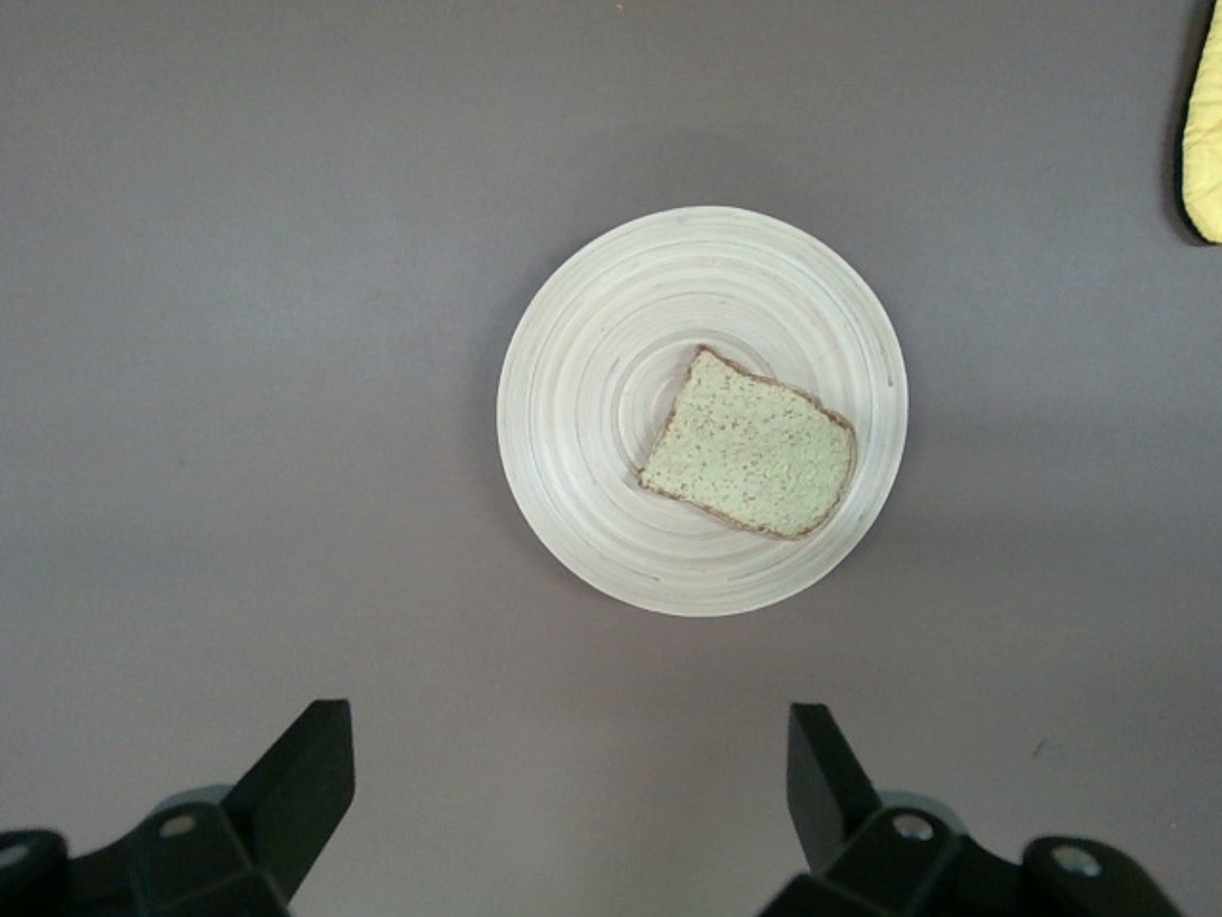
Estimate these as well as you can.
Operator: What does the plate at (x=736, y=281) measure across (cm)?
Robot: 30 cm
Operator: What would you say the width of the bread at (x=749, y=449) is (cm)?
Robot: 14 cm
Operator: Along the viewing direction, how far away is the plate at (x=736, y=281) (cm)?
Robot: 55 cm
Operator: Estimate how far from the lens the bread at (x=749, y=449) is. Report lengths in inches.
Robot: 22 in
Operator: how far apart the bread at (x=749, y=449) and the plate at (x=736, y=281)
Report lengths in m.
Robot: 0.12 m
